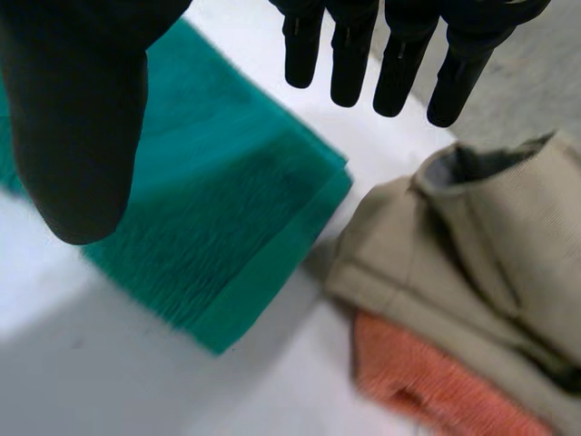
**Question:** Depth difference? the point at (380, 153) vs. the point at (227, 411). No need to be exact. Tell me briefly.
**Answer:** 224mm more distance.

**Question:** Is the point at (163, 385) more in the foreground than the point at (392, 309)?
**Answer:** Yes.

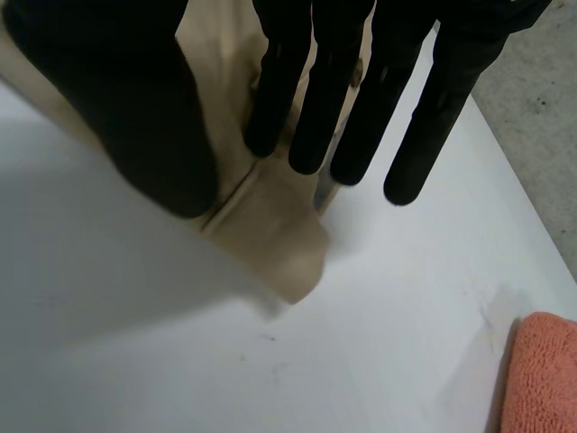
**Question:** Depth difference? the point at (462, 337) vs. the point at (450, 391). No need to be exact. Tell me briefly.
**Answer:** 32mm more distance.

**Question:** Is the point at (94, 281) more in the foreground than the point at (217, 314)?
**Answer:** Yes.

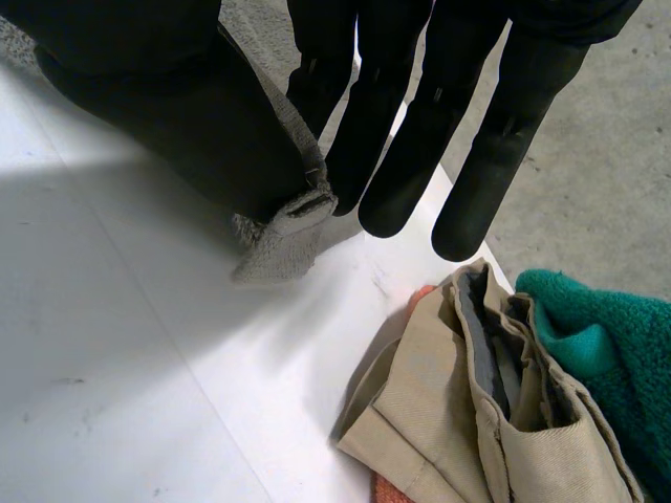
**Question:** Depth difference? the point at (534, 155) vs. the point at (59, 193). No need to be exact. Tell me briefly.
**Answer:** 428mm more distance.

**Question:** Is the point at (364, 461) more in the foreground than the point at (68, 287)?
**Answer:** No.

